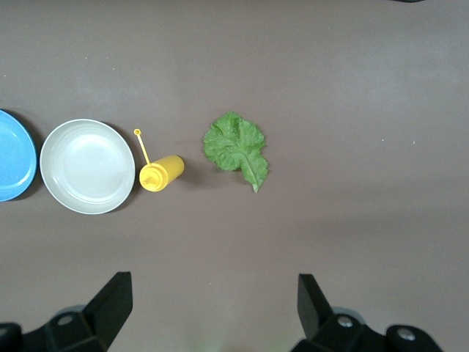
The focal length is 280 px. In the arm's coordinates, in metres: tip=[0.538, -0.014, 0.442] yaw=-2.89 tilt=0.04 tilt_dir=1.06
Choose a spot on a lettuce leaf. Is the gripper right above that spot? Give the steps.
Lettuce leaf: at (233, 141)
Spot straight below the gripper: (235, 175)
Gap right in the picture ≈ -0.001 m
Gap up in the picture ≈ 0.072 m
Picture right, in the arm's axes = (cos(yaw), sin(yaw)) = (cos(-2.89), sin(-2.89)) = (-0.969, -0.249)
Picture up, in the arm's axes = (-sin(yaw), cos(yaw)) = (0.249, -0.969)
Move = gap right × picture right + gap up × picture up = -0.001 × (-0.969, -0.249) + 0.072 × (0.249, -0.969) = (0.019, -0.070) m
New position = tip + move = (0.538, -0.014) + (0.019, -0.070) = (0.557, -0.084) m
Length of the move = √(0.019² + (-0.070)²) = 0.073 m
Lined up (within 0.02 m)? 0.073 ≥ 0.02, so no
